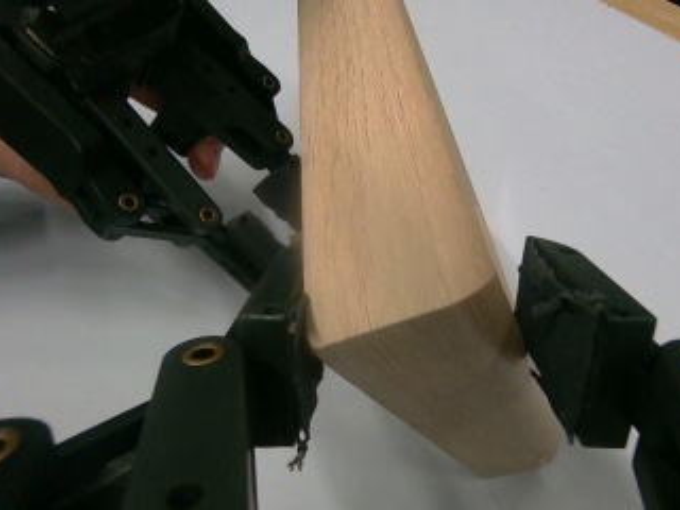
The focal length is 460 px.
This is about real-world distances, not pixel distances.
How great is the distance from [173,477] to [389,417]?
13.2 cm

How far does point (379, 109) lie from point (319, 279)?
3.4cm

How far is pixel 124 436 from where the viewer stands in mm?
64

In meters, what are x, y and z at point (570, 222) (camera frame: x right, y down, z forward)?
(0.117, -0.017, 0.224)

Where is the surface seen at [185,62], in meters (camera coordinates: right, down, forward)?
(-0.051, -0.064, 0.158)

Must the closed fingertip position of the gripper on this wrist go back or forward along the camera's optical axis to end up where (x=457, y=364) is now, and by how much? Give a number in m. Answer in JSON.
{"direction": "back", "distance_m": 0.043}

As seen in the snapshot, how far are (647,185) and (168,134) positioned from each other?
0.24 metres

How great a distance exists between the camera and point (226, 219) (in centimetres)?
24.0

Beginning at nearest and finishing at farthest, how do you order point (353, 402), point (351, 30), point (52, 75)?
point (351, 30), point (52, 75), point (353, 402)

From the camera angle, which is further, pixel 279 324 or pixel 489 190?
pixel 489 190

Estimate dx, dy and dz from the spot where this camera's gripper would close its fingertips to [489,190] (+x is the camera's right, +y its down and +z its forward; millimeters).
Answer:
(62, -43, 130)

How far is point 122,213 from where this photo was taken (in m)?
0.13

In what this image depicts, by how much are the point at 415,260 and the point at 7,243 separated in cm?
24.8

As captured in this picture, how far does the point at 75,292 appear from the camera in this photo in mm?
218

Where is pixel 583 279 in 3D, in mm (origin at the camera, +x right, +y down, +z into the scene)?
(42, 4, 77)

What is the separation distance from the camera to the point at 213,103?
166 mm

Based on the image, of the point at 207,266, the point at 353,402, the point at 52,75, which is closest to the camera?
the point at 52,75

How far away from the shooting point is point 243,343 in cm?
7.3

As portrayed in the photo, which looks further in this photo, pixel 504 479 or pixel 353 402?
pixel 353 402

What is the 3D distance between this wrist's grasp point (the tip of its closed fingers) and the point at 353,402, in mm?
81

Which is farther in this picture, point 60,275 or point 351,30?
point 60,275

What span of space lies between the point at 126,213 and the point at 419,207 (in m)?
0.10

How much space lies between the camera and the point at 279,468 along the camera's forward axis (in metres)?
0.16

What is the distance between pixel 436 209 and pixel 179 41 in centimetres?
13.1

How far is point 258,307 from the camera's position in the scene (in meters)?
0.07

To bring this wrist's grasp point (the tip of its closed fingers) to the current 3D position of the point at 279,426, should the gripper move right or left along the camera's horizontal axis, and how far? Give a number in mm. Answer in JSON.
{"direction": "left", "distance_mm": 28}

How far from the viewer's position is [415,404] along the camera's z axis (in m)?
0.08
